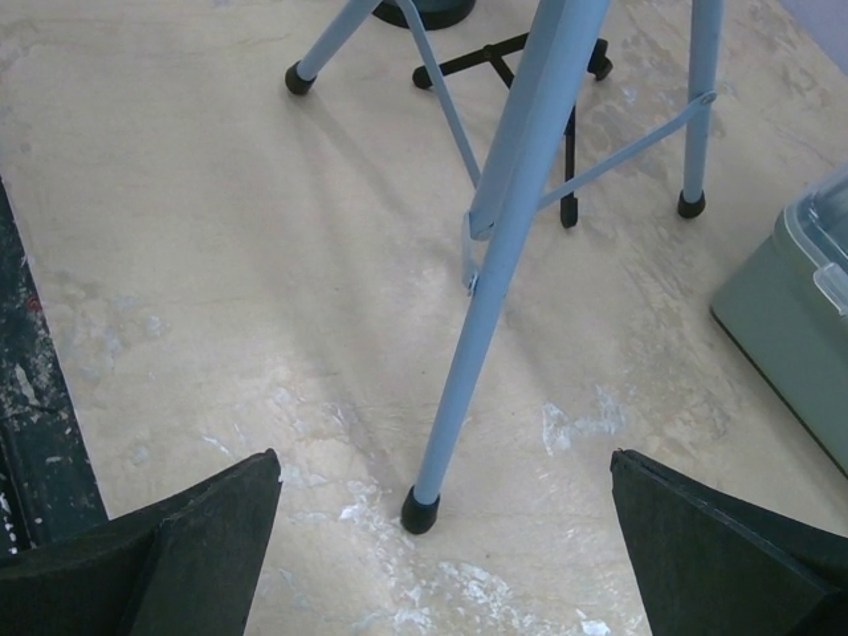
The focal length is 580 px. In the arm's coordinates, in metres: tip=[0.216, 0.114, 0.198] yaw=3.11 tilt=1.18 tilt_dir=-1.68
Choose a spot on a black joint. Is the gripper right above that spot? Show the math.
Black joint: pixel (418, 516)
Going straight down, the gripper lands at: (388, 535)
Gap right in the picture ≈ 0.014 m
Gap up in the picture ≈ 0.008 m
Picture right, in the arm's axes = (cos(yaw), sin(yaw)) = (cos(3.11), sin(3.11)) = (-1.000, 0.032)
Picture up, in the arm's axes = (-sin(yaw), cos(yaw)) = (-0.032, -1.000)
Move = gap right * picture right + gap up * picture up = 0.014 * (-1.000, 0.032) + 0.008 * (-0.032, -1.000) = (-0.014, -0.008) m
Goal = tip + move = (0.216, 0.114) + (-0.014, -0.008) = (0.202, 0.106) m
Distance to move = sqrt((-0.014)^2 + (-0.008)^2) = 0.016 m
Lined up (within 0.02 m)? 0.016 < 0.02, so yes
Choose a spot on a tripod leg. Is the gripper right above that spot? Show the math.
Tripod leg: pixel (535, 145)
Going straight down, the gripper lands at: (388, 535)
Gap right in the picture ≈ 0.031 m
Gap up in the picture ≈ 0.108 m
Picture right, in the arm's axes = (cos(yaw), sin(yaw)) = (cos(3.11), sin(3.11)) = (-1.000, 0.032)
Picture up, in the arm's axes = (-sin(yaw), cos(yaw)) = (-0.032, -1.000)
Move = gap right * picture right + gap up * picture up = 0.031 * (-1.000, 0.032) + 0.108 * (-0.032, -1.000) = (-0.034, -0.107) m
Goal = tip + move = (0.216, 0.114) + (-0.034, -0.107) = (0.182, 0.007) m
Distance to move = sqrt((-0.034)^2 + (-0.107)^2) = 0.112 m
Lined up (within 0.02 m)? 0.112 >= 0.02, so no
